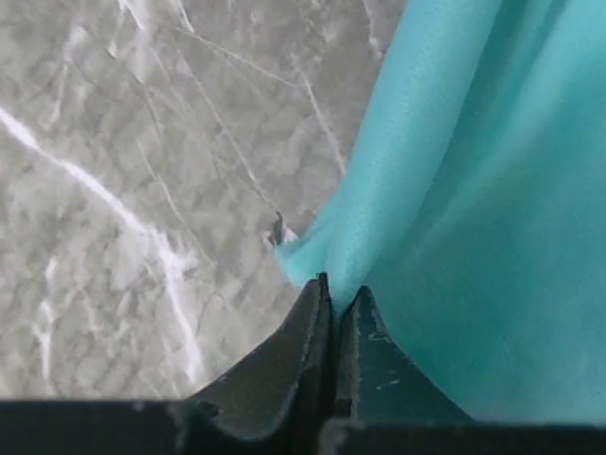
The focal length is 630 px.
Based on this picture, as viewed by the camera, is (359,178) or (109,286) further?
(109,286)

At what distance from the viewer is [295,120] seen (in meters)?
0.20

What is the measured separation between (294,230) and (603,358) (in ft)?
0.32

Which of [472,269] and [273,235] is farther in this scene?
[273,235]

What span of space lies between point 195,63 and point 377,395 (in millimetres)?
153

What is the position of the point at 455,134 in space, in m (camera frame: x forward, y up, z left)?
(0.150, 0.023, -0.037)

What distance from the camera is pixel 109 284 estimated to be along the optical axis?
0.22m

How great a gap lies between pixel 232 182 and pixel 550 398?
4.52 inches

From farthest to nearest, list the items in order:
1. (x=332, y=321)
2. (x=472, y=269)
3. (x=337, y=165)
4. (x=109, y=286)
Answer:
(x=109, y=286) → (x=337, y=165) → (x=472, y=269) → (x=332, y=321)

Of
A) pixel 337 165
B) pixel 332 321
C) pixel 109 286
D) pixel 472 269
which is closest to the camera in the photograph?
pixel 332 321

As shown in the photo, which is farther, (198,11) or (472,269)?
(198,11)

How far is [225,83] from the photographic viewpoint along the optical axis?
204 mm

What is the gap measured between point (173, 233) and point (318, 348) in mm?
118

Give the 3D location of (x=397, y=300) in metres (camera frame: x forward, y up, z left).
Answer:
(0.156, -0.018, -0.024)

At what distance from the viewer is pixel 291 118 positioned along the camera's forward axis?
7.75 inches

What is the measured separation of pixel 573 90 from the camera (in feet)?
0.48

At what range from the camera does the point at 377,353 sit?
9.9 cm

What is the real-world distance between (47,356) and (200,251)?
69 millimetres

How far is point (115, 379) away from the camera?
218mm

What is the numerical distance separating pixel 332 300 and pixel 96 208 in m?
0.12

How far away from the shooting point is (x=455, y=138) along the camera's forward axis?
15.0 cm

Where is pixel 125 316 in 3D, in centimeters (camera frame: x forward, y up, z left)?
(21.6, -3.0, 5.9)

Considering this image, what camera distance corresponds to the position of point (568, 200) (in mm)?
149
